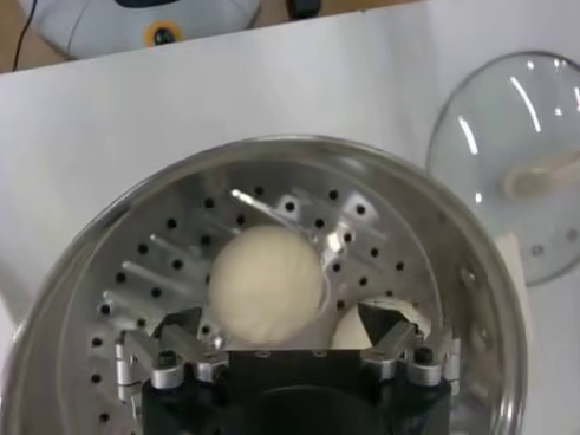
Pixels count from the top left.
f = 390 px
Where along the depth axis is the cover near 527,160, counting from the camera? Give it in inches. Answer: 20 inches.
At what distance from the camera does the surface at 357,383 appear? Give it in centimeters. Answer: 15 centimeters.
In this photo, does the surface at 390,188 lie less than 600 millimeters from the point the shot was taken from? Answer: Yes.
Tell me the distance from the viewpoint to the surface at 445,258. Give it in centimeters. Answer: 28 centimeters.
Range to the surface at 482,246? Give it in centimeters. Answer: 24 centimeters.
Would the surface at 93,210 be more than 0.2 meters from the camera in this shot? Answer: Yes.
